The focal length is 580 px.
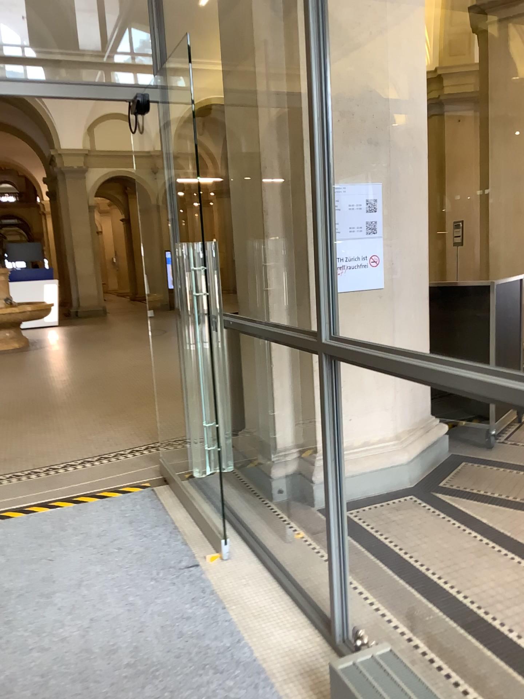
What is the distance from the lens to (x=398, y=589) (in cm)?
250

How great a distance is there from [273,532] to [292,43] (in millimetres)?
2591

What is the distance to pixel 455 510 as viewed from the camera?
10.5 feet

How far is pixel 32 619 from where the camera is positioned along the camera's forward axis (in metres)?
2.41

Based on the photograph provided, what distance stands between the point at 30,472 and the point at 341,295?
2550 mm

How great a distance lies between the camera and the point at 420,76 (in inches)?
144

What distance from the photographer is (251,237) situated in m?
3.54

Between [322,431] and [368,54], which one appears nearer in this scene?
[322,431]

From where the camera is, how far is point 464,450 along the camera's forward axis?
4.06 meters

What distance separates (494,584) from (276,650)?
101 centimetres

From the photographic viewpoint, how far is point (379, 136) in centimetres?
339

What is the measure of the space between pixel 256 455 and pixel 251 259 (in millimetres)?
1247

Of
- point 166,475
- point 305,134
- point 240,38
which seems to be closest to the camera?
point 305,134

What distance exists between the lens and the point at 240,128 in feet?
11.6

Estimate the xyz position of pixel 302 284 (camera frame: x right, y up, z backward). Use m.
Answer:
(0.23, 0.36, -3.29)

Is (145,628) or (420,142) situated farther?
(420,142)

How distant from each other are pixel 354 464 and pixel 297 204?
157 centimetres

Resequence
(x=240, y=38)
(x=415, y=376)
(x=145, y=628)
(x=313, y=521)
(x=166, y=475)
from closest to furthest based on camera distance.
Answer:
(x=415, y=376)
(x=145, y=628)
(x=313, y=521)
(x=240, y=38)
(x=166, y=475)

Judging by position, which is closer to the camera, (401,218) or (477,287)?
(401,218)

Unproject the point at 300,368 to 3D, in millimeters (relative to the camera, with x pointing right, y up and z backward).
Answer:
(223, -127, -3479)

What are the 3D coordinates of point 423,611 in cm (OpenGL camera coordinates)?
(65, -107, -234)

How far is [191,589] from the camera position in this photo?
257 cm

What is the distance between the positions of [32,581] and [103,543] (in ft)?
1.39
